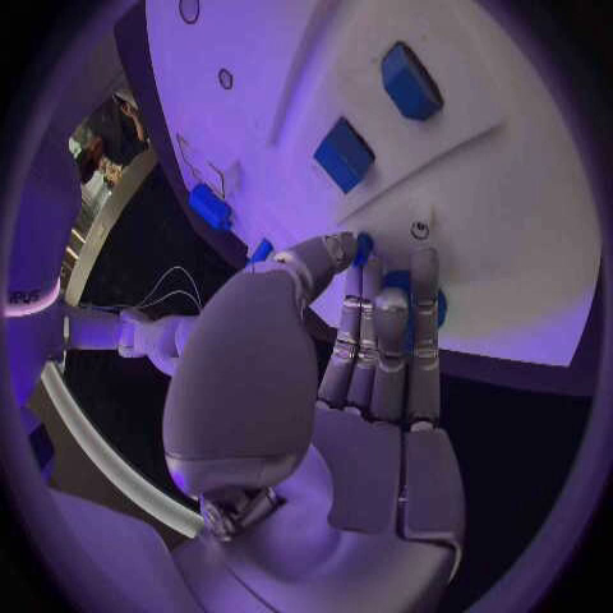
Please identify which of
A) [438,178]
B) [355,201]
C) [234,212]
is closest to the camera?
[438,178]

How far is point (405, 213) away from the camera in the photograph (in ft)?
0.272

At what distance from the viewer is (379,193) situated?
0.079 meters

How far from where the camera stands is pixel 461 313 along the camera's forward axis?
0.337ft

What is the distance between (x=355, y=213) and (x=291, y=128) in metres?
0.060

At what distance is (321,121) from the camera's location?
68mm

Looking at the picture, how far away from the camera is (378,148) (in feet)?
0.200

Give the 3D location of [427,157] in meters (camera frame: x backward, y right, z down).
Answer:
(-0.050, 0.048, -0.048)

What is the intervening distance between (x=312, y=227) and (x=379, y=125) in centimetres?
9.5

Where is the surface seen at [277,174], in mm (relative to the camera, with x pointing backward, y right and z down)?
(-117, -23, -81)

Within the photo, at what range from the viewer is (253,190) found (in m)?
0.154

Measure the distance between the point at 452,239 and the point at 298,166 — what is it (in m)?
0.101

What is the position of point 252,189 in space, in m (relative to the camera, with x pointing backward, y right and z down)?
(-0.153, -0.056, -0.093)

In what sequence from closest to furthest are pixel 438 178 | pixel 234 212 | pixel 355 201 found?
1. pixel 438 178
2. pixel 355 201
3. pixel 234 212

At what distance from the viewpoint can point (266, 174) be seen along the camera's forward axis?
125mm

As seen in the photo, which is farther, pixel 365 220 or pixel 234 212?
pixel 234 212

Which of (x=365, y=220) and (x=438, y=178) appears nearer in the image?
(x=438, y=178)

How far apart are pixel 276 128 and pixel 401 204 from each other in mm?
82

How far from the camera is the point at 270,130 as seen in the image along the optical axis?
84 mm

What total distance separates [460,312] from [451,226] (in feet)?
0.218

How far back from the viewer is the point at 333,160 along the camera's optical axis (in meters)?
0.062

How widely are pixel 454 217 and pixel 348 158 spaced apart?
5.9cm

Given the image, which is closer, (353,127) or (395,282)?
(353,127)
